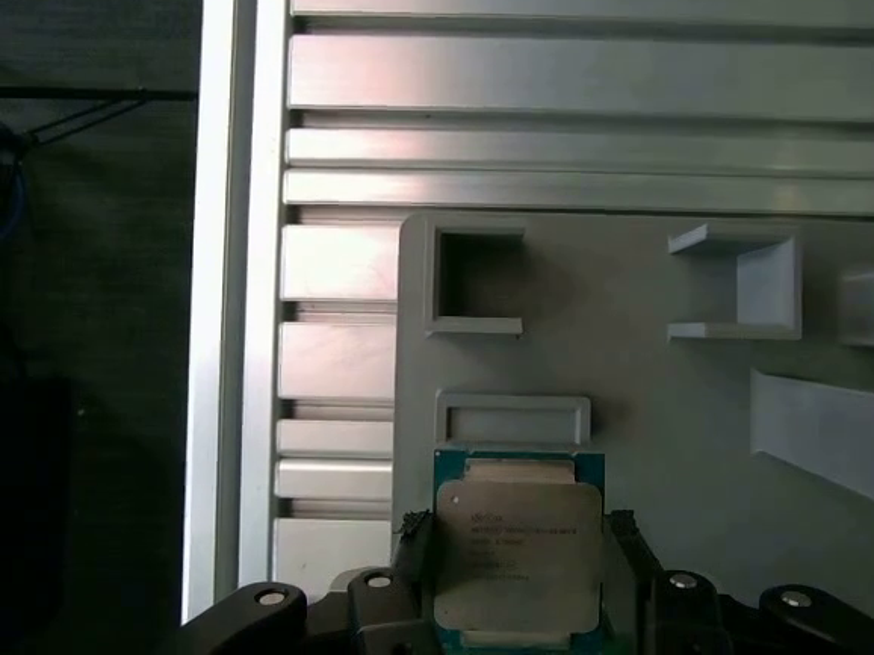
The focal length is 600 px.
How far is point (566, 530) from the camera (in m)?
0.152
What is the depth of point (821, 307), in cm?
23.8
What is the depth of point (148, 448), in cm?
107.1
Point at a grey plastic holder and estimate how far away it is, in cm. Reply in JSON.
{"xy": [764, 250], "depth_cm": 21.6}
